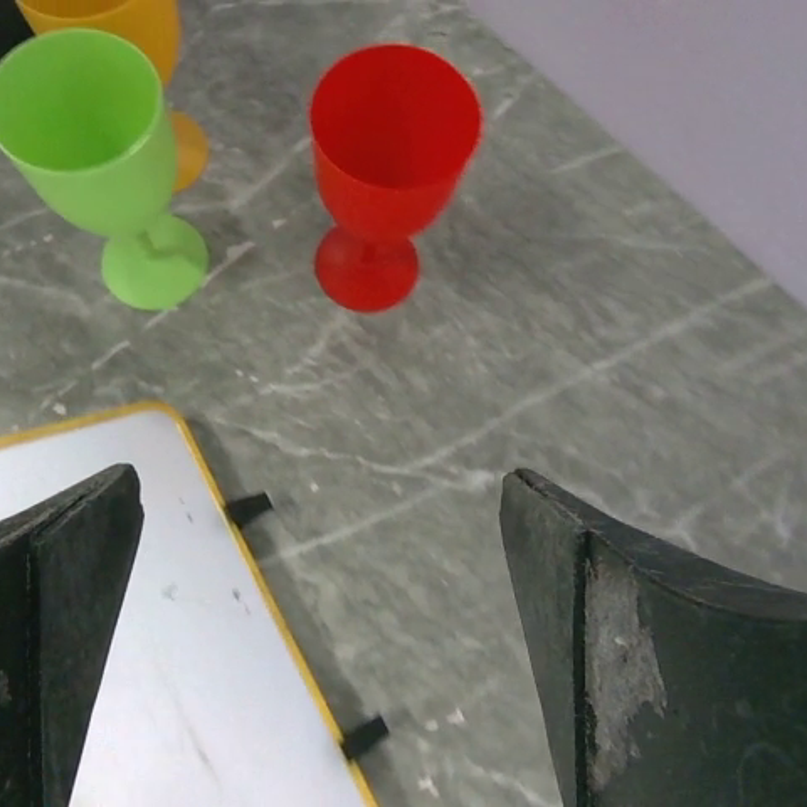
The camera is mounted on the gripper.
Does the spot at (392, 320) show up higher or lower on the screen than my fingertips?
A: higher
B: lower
A
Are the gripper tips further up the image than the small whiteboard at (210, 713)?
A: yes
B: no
A
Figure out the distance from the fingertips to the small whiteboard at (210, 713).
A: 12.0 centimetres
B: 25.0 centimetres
B
